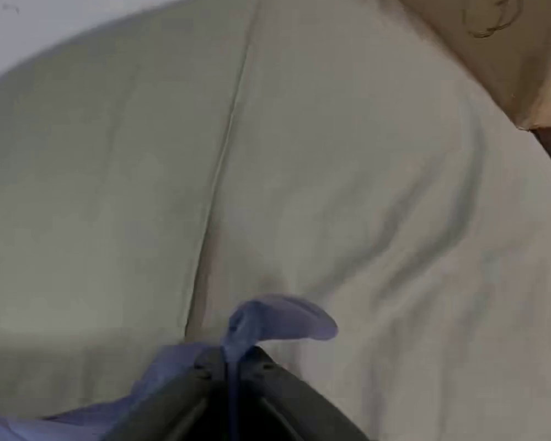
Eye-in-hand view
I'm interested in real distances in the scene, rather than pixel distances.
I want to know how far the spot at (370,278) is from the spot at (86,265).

270 mm

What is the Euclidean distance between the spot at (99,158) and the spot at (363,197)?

318 mm

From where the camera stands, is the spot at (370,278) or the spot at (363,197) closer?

the spot at (370,278)

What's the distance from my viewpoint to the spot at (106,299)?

256 mm

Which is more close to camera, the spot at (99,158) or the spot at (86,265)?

the spot at (86,265)

